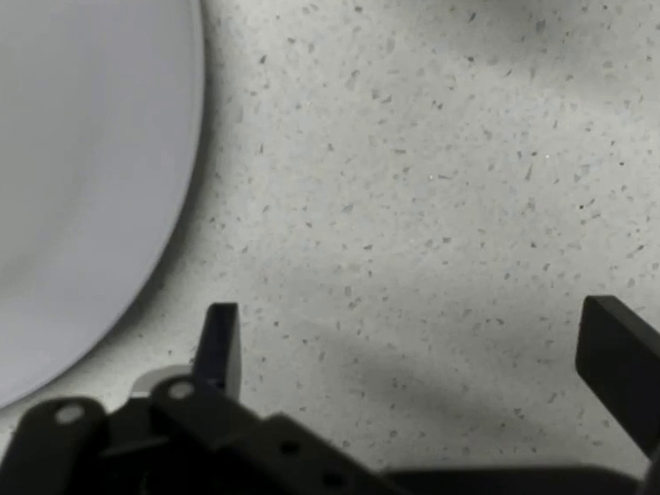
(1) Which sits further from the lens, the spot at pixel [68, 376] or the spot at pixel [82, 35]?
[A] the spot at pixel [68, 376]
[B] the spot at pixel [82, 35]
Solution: [A] the spot at pixel [68, 376]
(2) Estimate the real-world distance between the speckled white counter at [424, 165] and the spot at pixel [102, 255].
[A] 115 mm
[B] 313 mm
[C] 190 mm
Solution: [A] 115 mm
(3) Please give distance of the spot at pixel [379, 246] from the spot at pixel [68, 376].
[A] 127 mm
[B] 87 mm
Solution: [A] 127 mm
